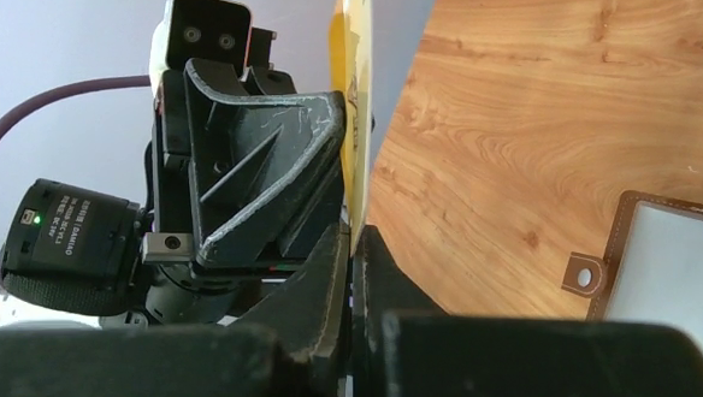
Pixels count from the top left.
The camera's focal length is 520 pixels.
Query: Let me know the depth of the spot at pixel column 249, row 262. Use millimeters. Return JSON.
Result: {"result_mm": 197}
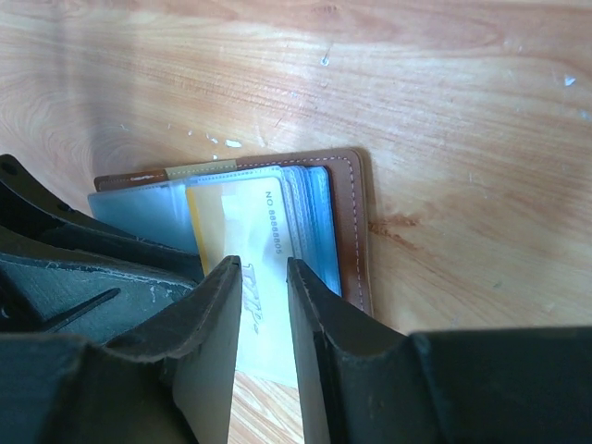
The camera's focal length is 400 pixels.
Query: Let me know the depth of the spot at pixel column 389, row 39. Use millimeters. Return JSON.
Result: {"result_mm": 120}
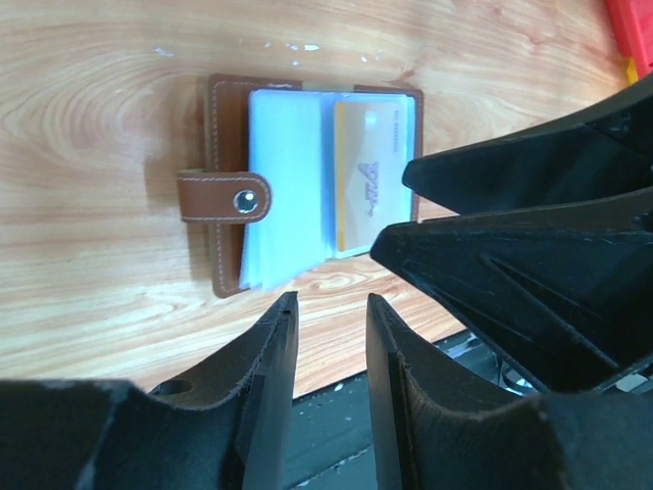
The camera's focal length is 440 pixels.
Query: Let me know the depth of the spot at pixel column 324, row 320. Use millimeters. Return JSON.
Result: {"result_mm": 286}
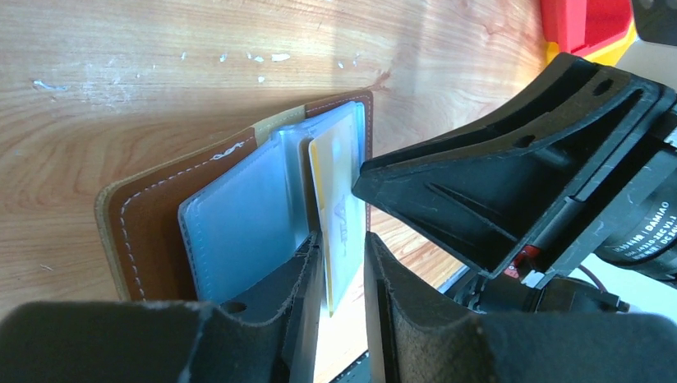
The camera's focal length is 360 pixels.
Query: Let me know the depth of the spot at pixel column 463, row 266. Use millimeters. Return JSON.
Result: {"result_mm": 415}
